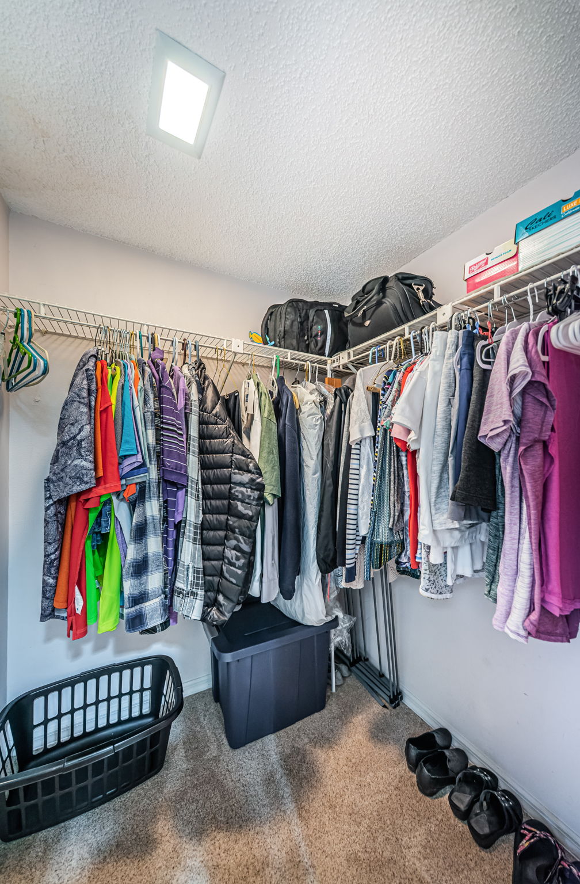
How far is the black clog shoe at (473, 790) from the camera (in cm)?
124.7
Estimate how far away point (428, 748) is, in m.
1.43
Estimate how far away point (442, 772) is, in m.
1.32
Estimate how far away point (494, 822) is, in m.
1.14
